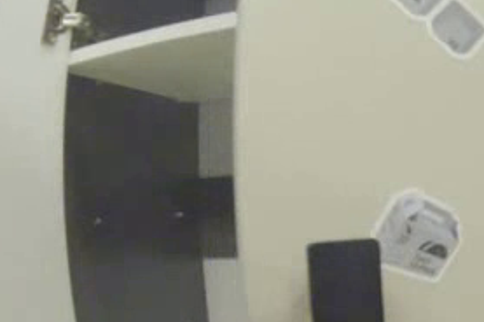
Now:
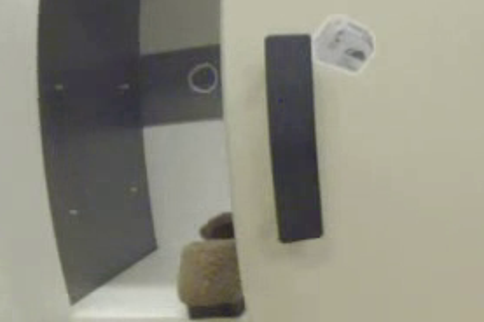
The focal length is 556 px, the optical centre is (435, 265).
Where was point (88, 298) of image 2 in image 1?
out of view
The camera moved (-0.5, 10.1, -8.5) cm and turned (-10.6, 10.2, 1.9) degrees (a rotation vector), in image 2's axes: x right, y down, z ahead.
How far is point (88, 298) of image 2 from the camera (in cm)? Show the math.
In image 1: out of view, so can't triangulate
Depth ≈ 55.0 cm
